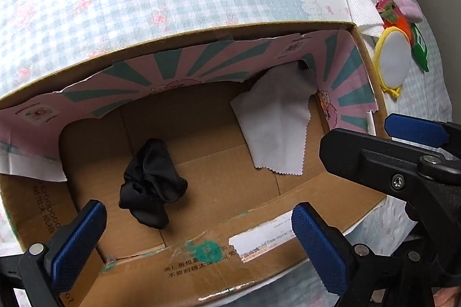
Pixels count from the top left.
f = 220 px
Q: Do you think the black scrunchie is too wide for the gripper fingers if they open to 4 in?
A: no
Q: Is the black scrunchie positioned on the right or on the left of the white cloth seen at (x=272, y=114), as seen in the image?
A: left
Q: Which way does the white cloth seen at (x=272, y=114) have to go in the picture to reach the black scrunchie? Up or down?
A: down
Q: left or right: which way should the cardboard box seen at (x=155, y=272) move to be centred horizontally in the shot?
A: right
